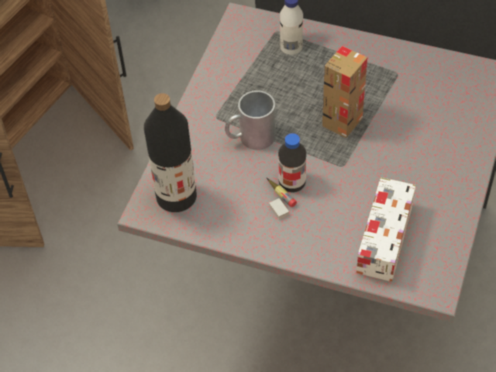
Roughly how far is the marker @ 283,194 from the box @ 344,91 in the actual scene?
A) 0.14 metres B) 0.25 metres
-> B
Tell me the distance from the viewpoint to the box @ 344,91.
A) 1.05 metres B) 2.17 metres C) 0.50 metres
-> B
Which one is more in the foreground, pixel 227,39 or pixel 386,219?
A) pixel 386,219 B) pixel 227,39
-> A
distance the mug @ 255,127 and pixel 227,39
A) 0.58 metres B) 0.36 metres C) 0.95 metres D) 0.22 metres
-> B
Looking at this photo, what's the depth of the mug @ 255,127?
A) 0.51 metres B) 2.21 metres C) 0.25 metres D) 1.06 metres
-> B
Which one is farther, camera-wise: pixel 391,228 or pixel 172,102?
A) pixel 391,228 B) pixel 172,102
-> B
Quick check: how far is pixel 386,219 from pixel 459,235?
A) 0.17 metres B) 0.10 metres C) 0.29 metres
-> A
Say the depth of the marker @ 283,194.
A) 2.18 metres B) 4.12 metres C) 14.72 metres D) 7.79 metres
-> A
